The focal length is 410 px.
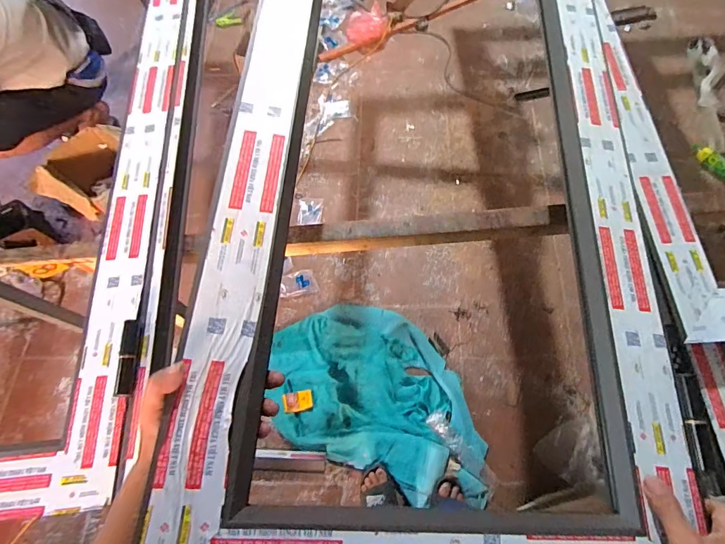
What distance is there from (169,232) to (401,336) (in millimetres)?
952

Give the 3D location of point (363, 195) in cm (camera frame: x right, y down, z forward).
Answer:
(0.8, -32.3, 174.0)

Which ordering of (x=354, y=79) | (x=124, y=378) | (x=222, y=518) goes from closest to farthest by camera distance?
1. (x=222, y=518)
2. (x=124, y=378)
3. (x=354, y=79)

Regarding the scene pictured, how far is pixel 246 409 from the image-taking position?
430 mm

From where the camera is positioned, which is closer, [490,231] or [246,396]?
[246,396]

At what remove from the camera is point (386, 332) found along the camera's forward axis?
1480 mm

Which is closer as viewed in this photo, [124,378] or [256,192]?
[256,192]

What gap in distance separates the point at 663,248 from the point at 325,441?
3.706 ft

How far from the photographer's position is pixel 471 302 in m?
1.53

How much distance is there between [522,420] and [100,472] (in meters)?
1.23

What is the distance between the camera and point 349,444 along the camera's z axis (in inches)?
53.32

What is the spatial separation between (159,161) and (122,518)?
1.854ft

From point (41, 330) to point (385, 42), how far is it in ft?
6.32

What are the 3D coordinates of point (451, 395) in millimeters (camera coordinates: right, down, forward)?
(305, 417, 1366)

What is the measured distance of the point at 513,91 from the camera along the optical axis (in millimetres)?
1895

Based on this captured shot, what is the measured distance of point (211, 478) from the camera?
40.2 centimetres

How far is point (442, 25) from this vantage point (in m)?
2.09

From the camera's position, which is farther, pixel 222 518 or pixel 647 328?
pixel 647 328

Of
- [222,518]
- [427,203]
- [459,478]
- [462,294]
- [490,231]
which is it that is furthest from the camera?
[427,203]

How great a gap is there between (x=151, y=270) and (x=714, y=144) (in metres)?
2.20

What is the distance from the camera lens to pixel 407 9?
2.15 meters

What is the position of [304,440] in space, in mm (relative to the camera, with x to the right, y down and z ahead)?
(-188, 552, 1365)

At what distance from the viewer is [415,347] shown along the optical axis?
57.19 inches
